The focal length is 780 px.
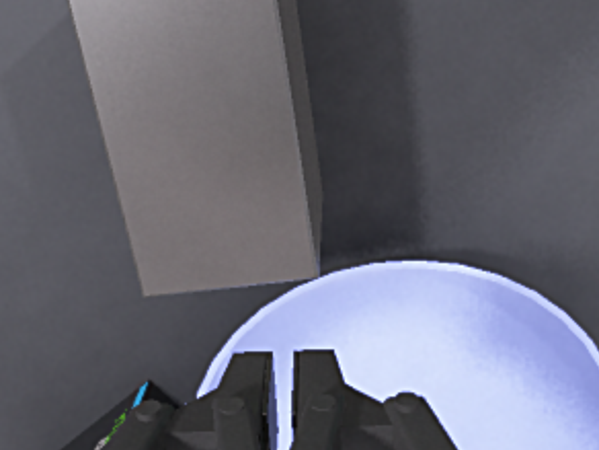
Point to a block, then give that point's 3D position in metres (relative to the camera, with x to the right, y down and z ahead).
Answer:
(204,111), at (-0.028, -0.032, 0.229)

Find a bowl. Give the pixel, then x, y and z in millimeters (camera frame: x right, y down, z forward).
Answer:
(470, 372), at (78, 68, 349)

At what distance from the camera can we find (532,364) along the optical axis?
336 mm

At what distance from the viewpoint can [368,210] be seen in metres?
0.327

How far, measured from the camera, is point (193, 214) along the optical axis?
9.50 inches

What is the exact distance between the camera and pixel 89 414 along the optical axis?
37.1 centimetres
